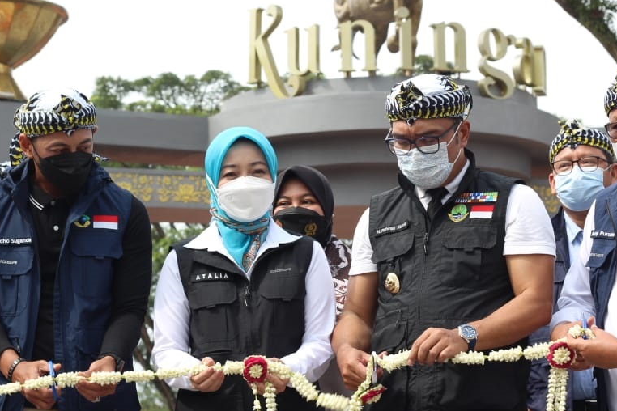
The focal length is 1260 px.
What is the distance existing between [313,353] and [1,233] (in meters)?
1.11

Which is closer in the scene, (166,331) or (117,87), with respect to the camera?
(166,331)

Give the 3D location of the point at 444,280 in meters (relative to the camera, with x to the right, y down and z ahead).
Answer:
(0.41, 0.23, 3.82)

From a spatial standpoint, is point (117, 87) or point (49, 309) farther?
point (117, 87)

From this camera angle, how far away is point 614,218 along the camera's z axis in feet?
13.0

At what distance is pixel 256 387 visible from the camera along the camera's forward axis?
155 inches

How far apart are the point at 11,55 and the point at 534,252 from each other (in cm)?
847

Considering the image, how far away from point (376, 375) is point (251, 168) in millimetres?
940

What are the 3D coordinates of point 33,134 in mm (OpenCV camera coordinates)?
(-930, -240, 4285)

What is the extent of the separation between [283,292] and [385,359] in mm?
526

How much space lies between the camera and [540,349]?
376cm

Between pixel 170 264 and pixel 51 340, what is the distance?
0.47m

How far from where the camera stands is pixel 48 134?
427 centimetres

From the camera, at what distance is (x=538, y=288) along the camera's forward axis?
3.77m

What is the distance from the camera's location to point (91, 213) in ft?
14.1

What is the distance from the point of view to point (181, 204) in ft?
41.7

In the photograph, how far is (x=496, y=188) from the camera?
12.8ft

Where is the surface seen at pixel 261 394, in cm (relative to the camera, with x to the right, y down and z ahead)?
(-15, 60, 398)

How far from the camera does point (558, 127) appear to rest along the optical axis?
1488cm

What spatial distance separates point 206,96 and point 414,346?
23.1 metres
